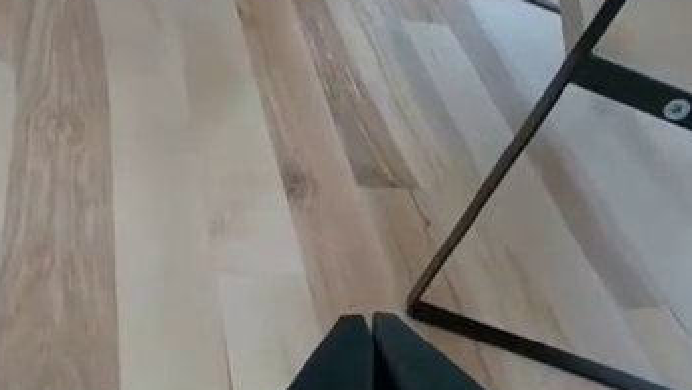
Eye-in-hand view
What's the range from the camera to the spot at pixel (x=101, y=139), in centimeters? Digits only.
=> 32.4
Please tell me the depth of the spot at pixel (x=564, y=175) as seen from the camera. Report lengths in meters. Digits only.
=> 0.436
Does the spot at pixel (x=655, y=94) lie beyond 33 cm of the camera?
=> No.
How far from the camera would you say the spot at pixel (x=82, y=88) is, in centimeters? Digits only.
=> 34.5
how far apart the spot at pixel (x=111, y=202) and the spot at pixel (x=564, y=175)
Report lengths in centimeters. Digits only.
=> 29.0
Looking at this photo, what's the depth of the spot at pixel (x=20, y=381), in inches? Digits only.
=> 8.9
